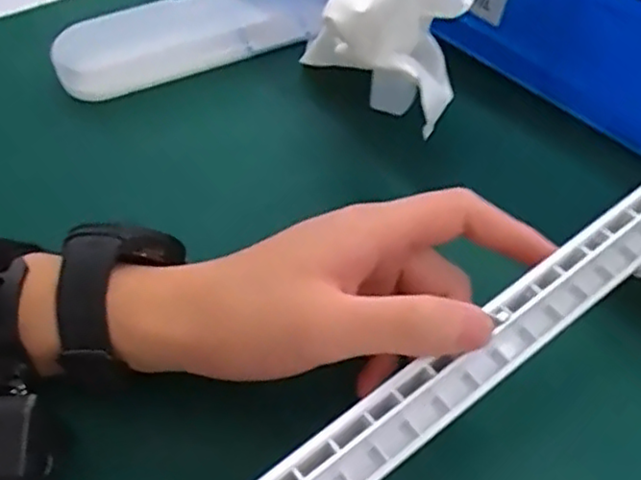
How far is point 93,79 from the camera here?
38.0 centimetres

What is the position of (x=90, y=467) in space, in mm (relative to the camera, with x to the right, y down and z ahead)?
(-92, 91, 273)

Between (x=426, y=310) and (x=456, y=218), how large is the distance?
0.052m

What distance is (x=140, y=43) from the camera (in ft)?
1.227

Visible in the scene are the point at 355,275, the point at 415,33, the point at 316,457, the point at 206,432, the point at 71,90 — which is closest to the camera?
the point at 316,457

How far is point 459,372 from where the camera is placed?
259 millimetres

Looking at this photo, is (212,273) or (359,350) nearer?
(359,350)

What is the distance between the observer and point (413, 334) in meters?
0.230

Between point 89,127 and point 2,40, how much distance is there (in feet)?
0.268

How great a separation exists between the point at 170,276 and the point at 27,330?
0.188 feet

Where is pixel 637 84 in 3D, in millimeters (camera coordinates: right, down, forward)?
(155, -76, 340)

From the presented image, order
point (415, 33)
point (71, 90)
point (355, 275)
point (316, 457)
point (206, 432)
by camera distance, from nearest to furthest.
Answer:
point (316, 457), point (355, 275), point (206, 432), point (415, 33), point (71, 90)

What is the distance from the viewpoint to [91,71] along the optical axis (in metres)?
0.376

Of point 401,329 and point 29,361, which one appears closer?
point 401,329

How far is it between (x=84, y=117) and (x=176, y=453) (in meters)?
0.223

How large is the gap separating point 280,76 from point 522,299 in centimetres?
21.0

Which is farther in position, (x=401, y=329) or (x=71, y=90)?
(x=71, y=90)

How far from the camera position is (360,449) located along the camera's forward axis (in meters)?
0.243

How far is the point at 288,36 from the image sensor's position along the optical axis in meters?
0.407

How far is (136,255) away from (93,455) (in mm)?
82

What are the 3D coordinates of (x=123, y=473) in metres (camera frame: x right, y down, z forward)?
(-0.079, 0.094, 0.274)

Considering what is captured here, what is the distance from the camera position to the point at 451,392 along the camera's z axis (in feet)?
0.851

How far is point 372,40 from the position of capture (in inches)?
12.02
